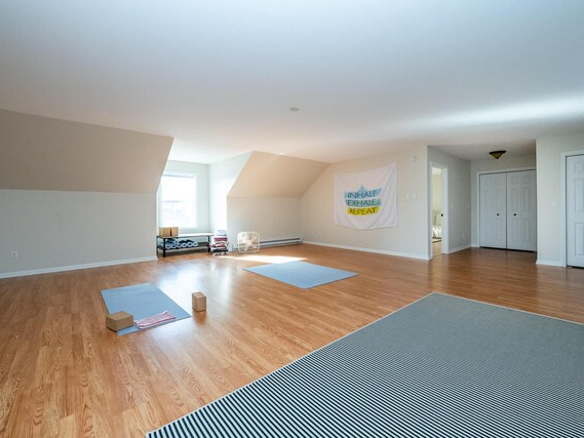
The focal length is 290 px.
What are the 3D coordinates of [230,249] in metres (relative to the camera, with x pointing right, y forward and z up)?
(-1.62, 7.72, -0.82)

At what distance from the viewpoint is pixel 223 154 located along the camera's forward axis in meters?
7.01

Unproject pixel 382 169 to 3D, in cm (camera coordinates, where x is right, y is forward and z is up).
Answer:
(220, 683, 119)

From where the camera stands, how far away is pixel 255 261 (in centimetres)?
630

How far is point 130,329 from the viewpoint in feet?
9.21

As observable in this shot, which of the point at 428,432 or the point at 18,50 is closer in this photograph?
the point at 428,432

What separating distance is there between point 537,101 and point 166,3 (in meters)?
4.14

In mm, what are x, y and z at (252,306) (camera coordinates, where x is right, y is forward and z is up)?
(-448, 3395, -1026)

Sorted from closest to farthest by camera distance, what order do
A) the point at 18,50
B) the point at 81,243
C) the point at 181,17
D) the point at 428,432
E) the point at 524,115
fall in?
the point at 428,432, the point at 181,17, the point at 18,50, the point at 524,115, the point at 81,243

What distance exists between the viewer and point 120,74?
2.91 m

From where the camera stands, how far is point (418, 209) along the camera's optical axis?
6.09 meters

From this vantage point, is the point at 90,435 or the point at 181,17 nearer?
the point at 90,435

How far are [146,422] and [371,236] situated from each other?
6339mm

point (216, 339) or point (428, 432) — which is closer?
point (428, 432)

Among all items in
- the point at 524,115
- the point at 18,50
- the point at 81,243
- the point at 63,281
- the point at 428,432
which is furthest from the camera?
the point at 81,243

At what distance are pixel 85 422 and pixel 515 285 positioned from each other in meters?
4.92

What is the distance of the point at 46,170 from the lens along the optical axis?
16.8ft

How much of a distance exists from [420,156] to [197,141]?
15.1ft

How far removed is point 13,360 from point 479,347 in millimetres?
3613

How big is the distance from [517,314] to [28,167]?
7.24 metres

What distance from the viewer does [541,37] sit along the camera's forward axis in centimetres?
214

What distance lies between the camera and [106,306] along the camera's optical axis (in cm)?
349

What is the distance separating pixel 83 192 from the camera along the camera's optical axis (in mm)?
5793
